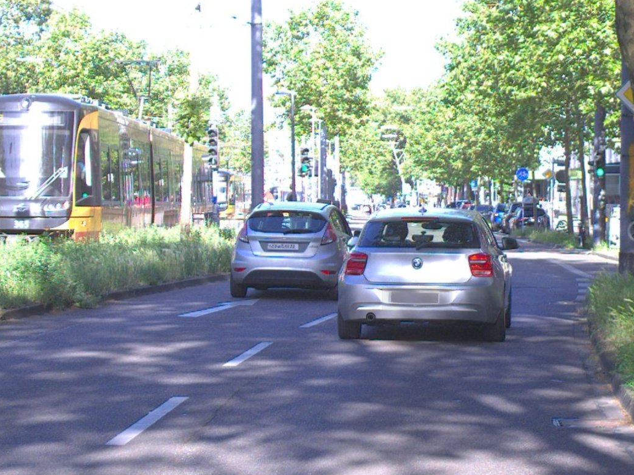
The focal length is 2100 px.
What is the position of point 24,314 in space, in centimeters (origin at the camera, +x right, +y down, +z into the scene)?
(-333, 87, 2403)

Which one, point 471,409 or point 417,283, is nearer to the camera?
point 471,409

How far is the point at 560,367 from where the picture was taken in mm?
19035

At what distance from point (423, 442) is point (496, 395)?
3.26 m

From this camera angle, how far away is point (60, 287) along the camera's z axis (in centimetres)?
2613

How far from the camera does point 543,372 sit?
60.3 feet

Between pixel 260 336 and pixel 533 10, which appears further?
pixel 533 10

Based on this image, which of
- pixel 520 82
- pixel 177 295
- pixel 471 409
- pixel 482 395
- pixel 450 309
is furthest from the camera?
pixel 520 82

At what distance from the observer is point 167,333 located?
75.6 feet

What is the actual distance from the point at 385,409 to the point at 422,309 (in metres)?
5.70

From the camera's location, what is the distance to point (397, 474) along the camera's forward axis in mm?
11693

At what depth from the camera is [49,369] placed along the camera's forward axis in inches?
724

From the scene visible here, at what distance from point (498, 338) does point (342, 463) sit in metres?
10.7

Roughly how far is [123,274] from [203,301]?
1.21 m

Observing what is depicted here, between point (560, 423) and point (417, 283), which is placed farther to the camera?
point (417, 283)

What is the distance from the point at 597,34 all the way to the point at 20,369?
3682cm

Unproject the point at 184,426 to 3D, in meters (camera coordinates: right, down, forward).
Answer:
(-0.89, 1.26, 14.17)

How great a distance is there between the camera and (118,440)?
13.4m

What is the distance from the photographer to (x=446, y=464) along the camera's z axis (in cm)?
1232

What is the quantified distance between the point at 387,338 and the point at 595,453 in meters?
9.91

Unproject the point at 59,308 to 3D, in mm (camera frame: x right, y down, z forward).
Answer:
(-3138, 858, 25637)

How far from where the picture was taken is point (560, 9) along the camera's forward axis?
56460 millimetres

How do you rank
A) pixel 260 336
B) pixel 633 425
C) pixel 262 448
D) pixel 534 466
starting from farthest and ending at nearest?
1. pixel 260 336
2. pixel 633 425
3. pixel 262 448
4. pixel 534 466
